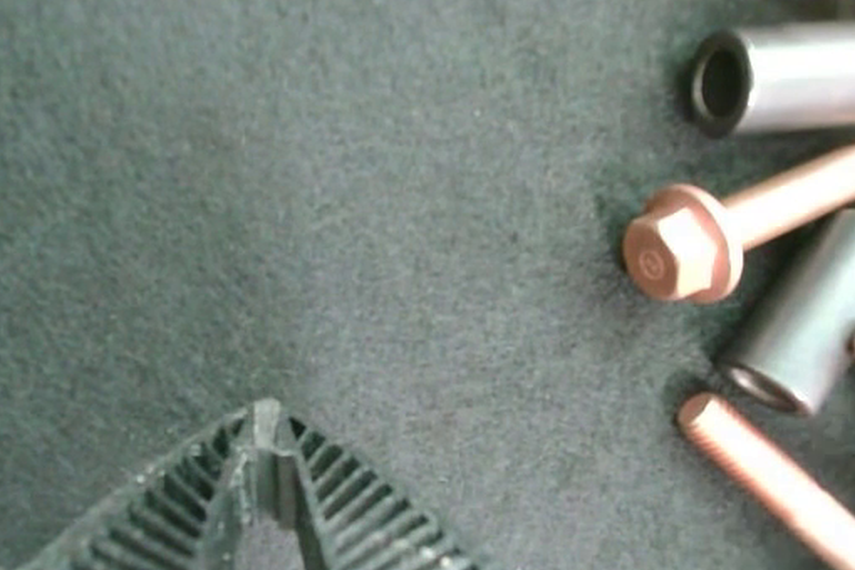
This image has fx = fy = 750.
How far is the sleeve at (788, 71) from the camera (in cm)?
12.3
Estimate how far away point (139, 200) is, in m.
0.12
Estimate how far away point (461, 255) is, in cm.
13.0
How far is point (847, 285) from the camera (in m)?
0.13
